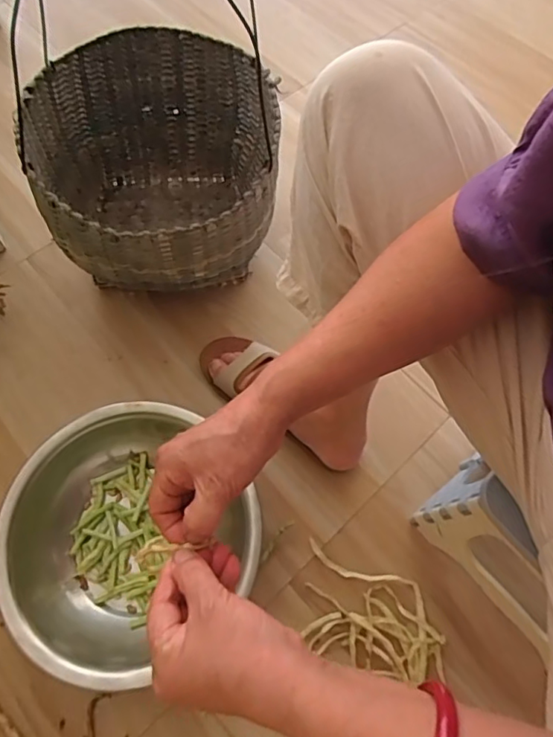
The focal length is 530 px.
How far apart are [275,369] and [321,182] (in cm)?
16.7

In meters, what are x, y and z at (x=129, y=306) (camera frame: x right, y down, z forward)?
(-0.219, -0.094, 0.778)

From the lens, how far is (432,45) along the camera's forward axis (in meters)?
1.04

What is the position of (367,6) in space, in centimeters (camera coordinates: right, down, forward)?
(19.5, -78.2, 107.1)

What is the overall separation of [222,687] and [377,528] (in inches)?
15.65

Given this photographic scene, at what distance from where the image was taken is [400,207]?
406 mm

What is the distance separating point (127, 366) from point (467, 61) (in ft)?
2.93

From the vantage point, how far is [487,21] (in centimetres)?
106.1

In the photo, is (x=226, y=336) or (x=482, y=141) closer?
(x=482, y=141)

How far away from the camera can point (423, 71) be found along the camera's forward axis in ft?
1.27

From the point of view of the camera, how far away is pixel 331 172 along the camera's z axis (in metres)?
0.41

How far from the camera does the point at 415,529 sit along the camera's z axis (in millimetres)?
685

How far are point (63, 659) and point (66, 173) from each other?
604 millimetres

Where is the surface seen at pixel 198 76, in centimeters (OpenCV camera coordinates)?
(-11.5, -43.2, 73.7)

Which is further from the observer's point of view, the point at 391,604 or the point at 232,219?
the point at 391,604

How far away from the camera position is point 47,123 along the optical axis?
661 millimetres

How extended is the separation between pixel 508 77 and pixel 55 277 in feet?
2.98

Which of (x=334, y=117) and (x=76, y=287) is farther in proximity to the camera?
(x=76, y=287)

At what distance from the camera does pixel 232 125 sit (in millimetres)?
782

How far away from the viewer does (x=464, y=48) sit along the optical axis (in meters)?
1.04

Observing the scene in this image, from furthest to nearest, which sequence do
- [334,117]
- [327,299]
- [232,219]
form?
[232,219] → [327,299] → [334,117]

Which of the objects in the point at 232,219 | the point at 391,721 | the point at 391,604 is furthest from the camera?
the point at 391,604

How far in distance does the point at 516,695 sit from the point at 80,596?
0.48 meters
